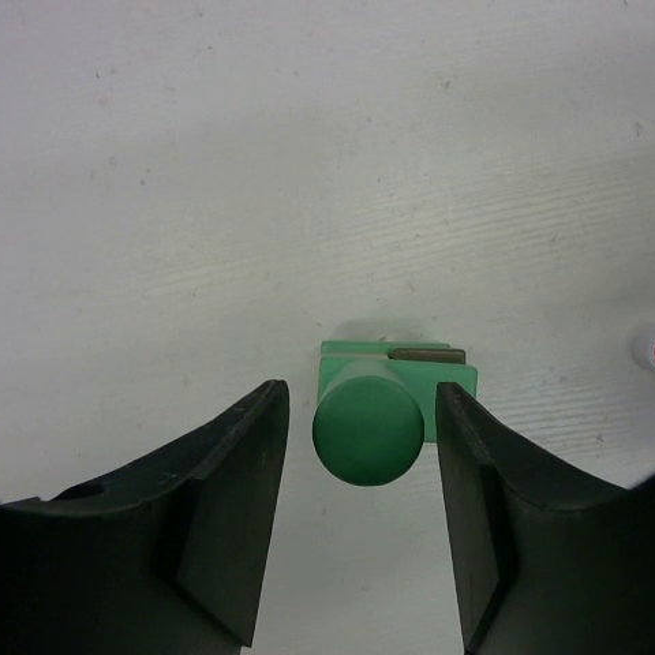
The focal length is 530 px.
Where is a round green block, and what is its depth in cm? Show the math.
Position in the image: (369, 423)
Opposite edges: (313, 429), (423, 429)
Span in pixels = 423 - 313 = 110 px
Physical span ≈ 2.8 cm
Depth = focal length · physical span / span in pixels = 530 · 2.8 / 110 = 13.5 cm
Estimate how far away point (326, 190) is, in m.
0.266
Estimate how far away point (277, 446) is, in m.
0.136
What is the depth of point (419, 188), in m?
0.268
